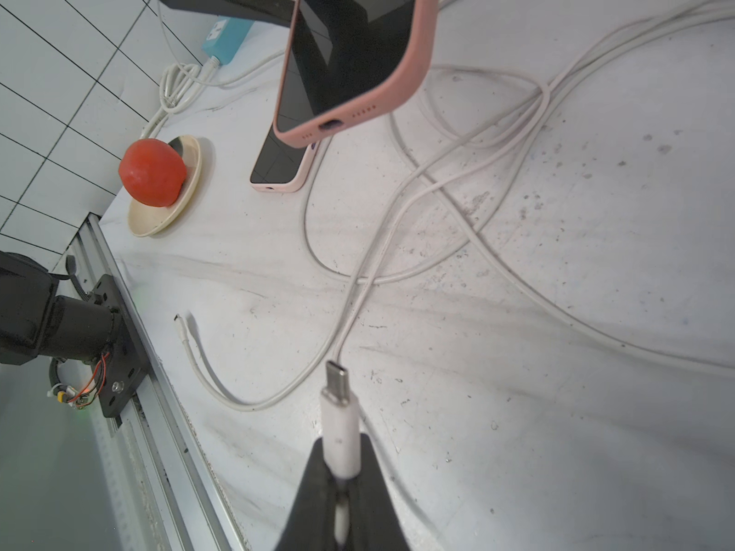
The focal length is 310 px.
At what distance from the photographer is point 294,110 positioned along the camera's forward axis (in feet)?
0.400

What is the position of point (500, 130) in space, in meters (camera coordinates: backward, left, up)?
(-0.232, -0.095, 0.098)

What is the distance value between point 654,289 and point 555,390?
67 millimetres

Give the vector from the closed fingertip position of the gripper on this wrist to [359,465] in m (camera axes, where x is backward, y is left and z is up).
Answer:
(0.017, -0.001, 0.006)

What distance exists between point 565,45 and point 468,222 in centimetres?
14.0

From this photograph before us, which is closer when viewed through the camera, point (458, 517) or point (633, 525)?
point (633, 525)

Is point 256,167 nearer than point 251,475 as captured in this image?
No

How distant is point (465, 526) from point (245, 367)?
188 millimetres

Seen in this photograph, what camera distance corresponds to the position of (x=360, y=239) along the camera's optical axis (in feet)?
0.824

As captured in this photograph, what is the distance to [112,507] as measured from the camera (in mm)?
269

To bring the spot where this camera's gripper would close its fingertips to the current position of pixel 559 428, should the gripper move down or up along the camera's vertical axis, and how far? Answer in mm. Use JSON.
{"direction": "down", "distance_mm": 20}

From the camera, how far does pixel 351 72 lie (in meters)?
0.108

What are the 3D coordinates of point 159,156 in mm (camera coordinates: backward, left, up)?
(-367, 263, 140)

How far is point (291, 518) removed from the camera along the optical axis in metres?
0.059

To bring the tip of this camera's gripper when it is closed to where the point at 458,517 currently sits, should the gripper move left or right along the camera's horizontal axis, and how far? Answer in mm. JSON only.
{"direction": "right", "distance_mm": 50}

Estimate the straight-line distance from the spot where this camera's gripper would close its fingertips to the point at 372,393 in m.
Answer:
0.114

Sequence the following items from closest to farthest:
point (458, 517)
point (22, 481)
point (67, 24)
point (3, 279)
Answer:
point (458, 517), point (3, 279), point (22, 481), point (67, 24)

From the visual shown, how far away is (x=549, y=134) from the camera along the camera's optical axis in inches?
8.47

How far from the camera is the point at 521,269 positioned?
0.194 metres

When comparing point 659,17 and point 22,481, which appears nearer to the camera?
point 659,17

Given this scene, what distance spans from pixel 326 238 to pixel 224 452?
183mm

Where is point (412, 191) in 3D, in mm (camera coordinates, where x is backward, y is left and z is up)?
(-246, -34, 62)

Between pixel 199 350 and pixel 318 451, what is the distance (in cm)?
26.3

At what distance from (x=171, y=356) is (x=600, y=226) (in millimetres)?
369

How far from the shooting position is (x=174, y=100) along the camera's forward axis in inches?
20.29

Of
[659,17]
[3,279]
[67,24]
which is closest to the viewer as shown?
[659,17]

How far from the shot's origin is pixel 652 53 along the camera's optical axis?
20.5cm
